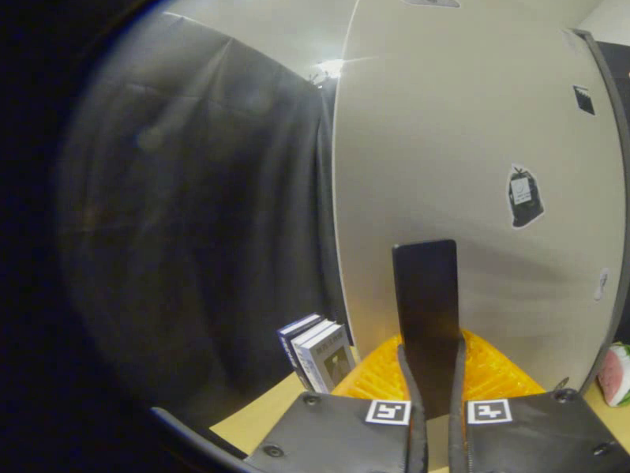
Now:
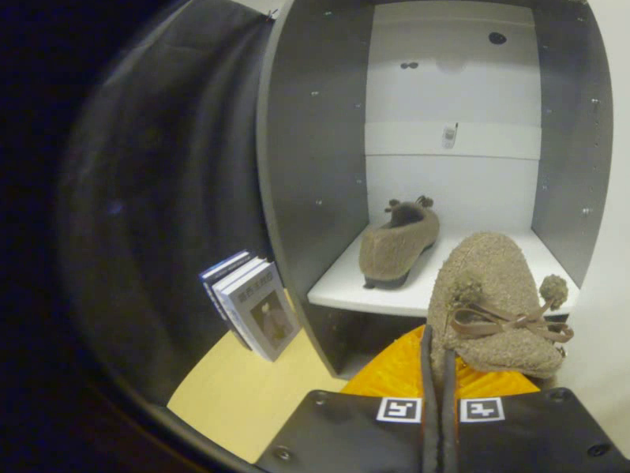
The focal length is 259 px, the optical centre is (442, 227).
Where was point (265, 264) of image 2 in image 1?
[336, 326]
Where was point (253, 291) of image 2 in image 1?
[327, 346]
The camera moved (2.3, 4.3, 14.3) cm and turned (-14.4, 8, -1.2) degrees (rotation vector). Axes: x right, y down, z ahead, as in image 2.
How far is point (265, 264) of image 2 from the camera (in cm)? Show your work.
Same point in image 1: (336, 326)
Lens distortion: too large to triangulate
Depth: about 45.7 cm
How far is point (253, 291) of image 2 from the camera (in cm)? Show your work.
Same point in image 1: (327, 346)
Lens distortion: too large to triangulate
Depth: about 40.9 cm
